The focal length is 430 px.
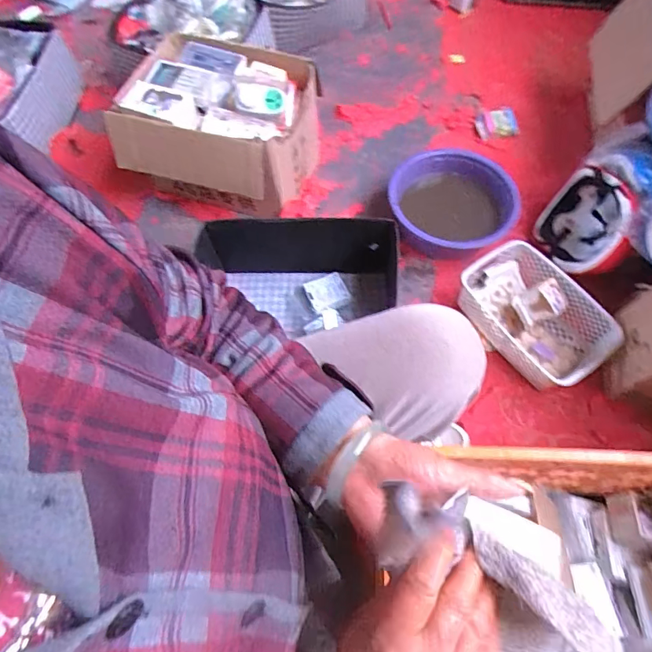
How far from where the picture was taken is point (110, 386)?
0.710 feet

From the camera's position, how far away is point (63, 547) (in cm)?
15.9

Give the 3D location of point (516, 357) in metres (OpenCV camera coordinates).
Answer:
(0.386, 0.064, 0.871)

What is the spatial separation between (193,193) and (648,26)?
1.246 m

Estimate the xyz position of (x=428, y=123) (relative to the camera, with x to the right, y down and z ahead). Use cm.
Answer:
(31.0, -61.0, 129.3)

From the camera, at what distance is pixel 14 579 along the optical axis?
16.3cm

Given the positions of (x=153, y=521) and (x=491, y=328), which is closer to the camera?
(x=153, y=521)

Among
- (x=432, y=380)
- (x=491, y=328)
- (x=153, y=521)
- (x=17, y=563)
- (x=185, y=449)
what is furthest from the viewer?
(x=491, y=328)

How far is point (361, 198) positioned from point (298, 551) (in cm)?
99.6

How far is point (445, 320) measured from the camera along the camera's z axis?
0.431 metres

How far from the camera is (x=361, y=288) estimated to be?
1.064m

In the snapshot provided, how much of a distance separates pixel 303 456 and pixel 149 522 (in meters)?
0.136

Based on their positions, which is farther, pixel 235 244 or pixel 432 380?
pixel 235 244

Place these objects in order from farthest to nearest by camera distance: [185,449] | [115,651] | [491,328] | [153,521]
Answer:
[491,328], [185,449], [153,521], [115,651]

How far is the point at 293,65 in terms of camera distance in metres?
0.993

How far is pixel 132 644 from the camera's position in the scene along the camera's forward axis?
19.4cm

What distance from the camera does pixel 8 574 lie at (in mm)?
163

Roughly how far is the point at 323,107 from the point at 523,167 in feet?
2.194

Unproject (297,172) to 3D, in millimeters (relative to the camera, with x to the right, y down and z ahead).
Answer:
(-72, -392, 1097)

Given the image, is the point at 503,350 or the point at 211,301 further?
the point at 503,350

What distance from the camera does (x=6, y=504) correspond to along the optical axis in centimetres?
14.9

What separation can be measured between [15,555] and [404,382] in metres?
0.335

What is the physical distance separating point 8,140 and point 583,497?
859 millimetres
